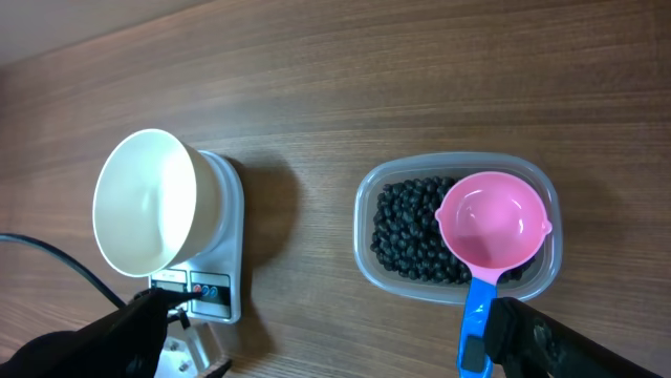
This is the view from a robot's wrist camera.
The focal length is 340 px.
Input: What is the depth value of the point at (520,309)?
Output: 0.084 meters
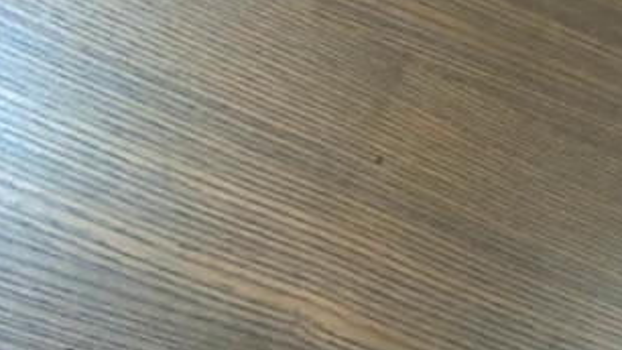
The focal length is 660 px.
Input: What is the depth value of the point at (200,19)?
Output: 0.217 meters
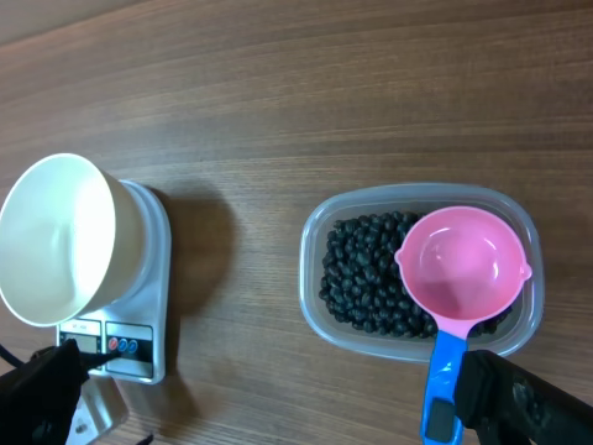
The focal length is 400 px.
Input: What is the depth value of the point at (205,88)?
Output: 0.460 meters
